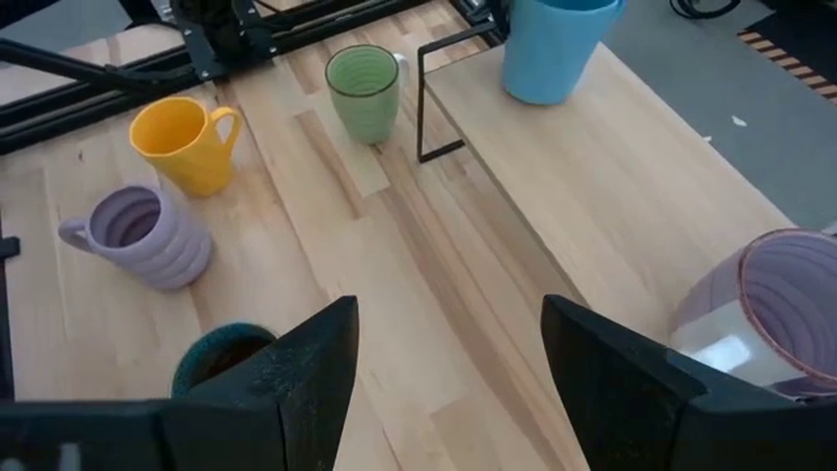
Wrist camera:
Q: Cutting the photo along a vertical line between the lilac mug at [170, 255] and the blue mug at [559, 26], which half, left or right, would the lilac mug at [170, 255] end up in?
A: left
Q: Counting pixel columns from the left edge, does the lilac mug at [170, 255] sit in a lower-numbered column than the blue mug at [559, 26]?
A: yes
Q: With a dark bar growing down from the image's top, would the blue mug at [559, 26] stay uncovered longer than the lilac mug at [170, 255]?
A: no
